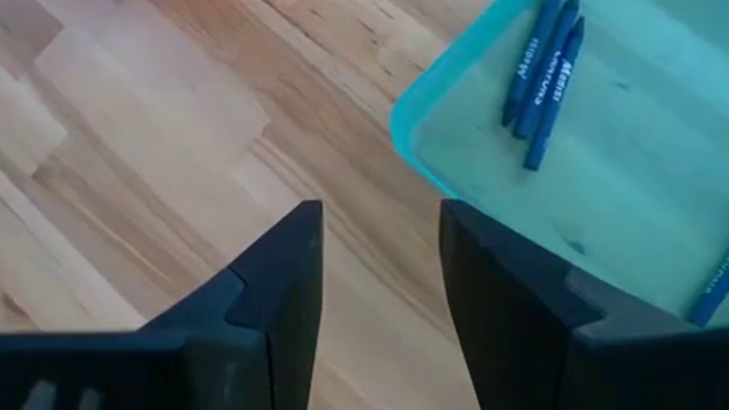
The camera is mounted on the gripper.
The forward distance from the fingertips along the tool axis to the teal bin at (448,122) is 17.8 cm.
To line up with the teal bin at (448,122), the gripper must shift right.
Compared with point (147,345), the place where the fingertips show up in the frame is higher.
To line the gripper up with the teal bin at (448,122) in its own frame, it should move 5.0 cm to the right and 4.2 cm down.
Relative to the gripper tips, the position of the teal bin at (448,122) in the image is higher.
